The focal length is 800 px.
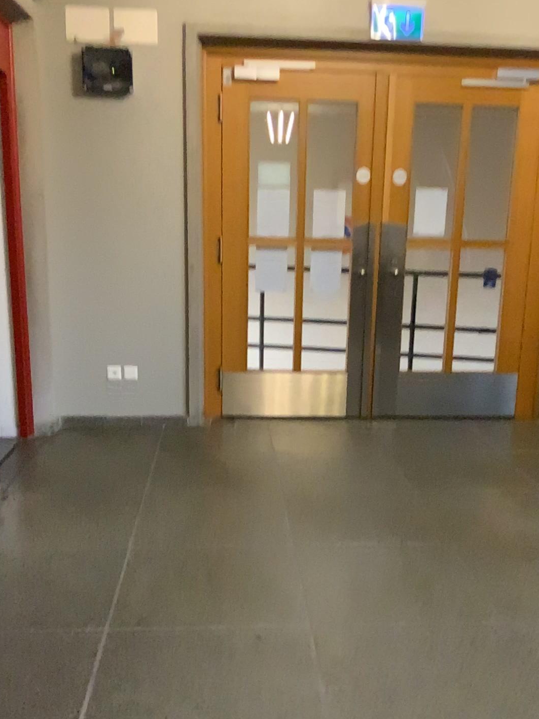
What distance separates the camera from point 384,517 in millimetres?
3704

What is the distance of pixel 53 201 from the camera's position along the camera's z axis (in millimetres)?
4888

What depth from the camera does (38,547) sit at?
3.34 m

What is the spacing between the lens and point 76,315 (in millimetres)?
4990

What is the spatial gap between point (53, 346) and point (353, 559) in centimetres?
254

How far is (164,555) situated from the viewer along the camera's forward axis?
3.25 m

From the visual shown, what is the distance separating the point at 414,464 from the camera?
4.53 m

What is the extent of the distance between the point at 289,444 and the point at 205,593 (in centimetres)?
200

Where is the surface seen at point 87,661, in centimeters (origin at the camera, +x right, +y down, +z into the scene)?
(-57, 94, 249)

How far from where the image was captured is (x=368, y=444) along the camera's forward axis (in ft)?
16.1

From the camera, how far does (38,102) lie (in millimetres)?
4787

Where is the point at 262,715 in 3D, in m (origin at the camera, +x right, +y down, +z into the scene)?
(-0.02, 1.01, 2.24)

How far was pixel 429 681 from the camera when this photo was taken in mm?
2422

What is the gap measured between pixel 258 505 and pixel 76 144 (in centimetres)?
251

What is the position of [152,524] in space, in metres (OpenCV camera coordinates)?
(-0.52, 0.74, 3.57)

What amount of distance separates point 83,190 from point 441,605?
3.30 meters
